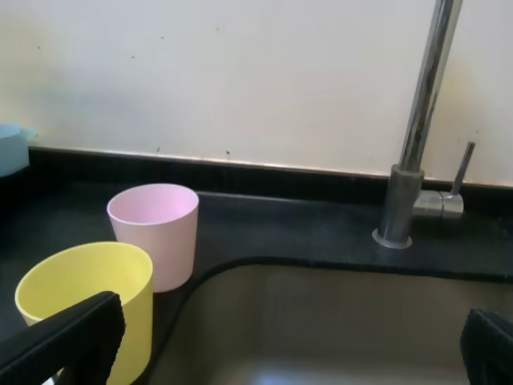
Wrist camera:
If the hand sits mid-frame, which side of it, right or left, has less room to spare because of the tap?
Answer:
right
From the camera's view, would pushing the yellow cup seen at (99, 266) on its right side make it slide toward the tap?
Answer:
no
In a depth map coloured red for near and blue for far, would the tap be bluer than the yellow cup seen at (99, 266)?
Answer:
yes
